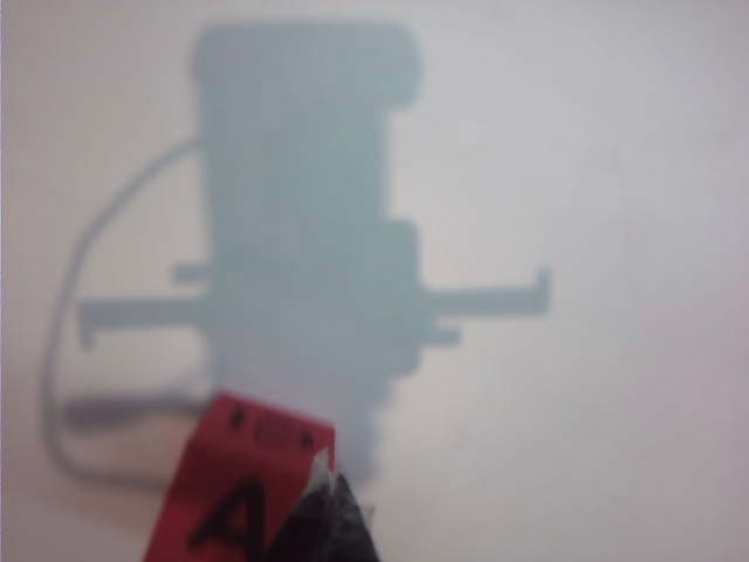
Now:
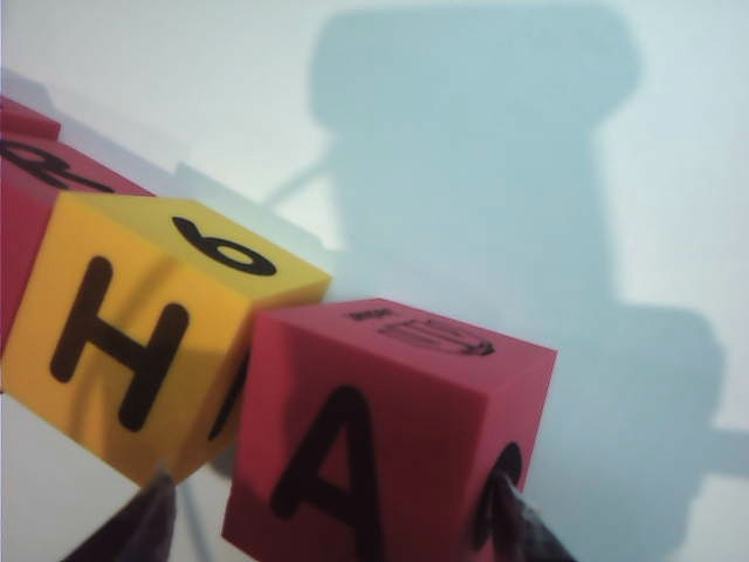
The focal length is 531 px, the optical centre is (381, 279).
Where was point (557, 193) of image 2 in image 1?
[145, 135]
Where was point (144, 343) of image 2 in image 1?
out of view
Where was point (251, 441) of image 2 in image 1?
out of view
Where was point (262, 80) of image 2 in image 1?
out of view
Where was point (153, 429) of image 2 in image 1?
out of view
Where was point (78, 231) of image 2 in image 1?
out of view
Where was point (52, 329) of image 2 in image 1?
out of view
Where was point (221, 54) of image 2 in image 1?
out of view
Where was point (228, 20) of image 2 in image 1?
out of view
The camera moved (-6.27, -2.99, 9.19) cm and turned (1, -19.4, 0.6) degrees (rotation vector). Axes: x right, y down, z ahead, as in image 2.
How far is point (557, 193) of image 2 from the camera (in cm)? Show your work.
Match in image 1: (145, 135)
Lens distortion: small
With the camera's turn undone = (145, 135) rotated by (-1, 19.4, -0.6) degrees = (338, 158)
Parallax in x = 338 - 557 = -219 px
Pixels from centre = 338 - 381 = -43 px
Depth = (focal length · move right - pixels from centre · move ahead) / parallax = (531 · (-6.27) - (-43) · 9.19) / (-219) = (-3329.37 - (-395.17)) / (-219) = -2934.2 / (-219) = 13.4 cm
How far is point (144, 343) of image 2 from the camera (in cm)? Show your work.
Match in image 1: out of view, so can't triangulate
Depth ≈ 11.4 cm
